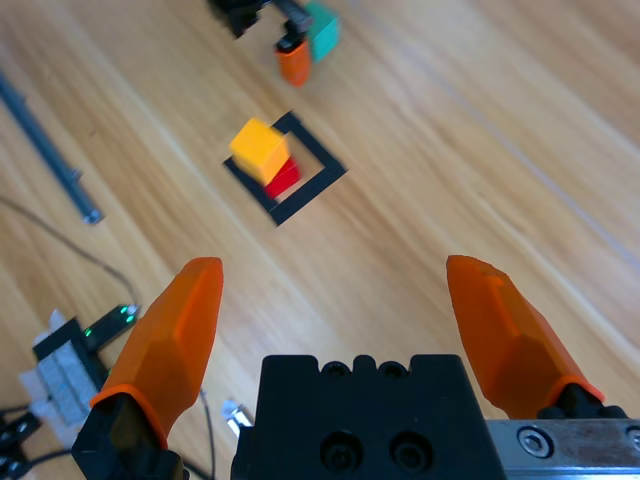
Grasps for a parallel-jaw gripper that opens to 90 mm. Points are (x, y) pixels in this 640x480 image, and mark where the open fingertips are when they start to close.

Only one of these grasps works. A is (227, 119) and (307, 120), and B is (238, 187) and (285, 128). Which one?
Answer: B

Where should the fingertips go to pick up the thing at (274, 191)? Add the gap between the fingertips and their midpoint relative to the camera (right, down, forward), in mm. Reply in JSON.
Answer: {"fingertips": [[222, 154], [304, 157]], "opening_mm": 84, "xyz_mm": [-57, -93, 394]}

